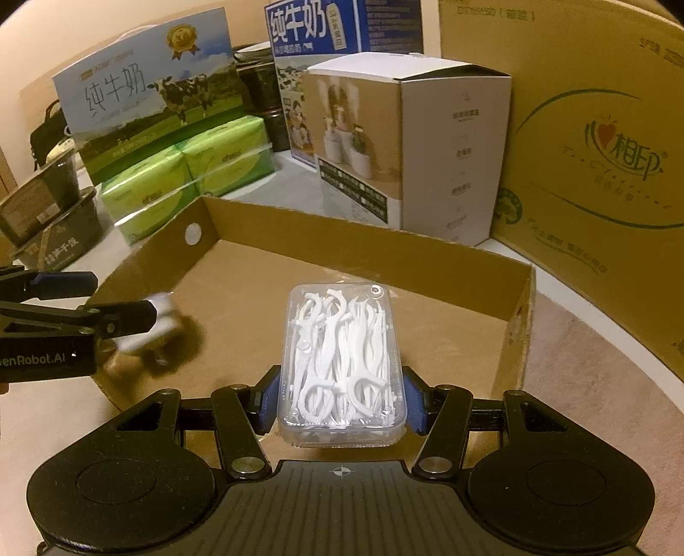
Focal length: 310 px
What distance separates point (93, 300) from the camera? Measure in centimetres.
roughly 22.8 cm
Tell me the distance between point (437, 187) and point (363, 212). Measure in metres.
roughly 0.069 m
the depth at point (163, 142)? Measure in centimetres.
roughly 38.7 cm
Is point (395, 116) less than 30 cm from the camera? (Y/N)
Y
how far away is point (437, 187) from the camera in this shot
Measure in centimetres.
roughly 22.6 cm
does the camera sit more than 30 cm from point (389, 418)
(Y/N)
N
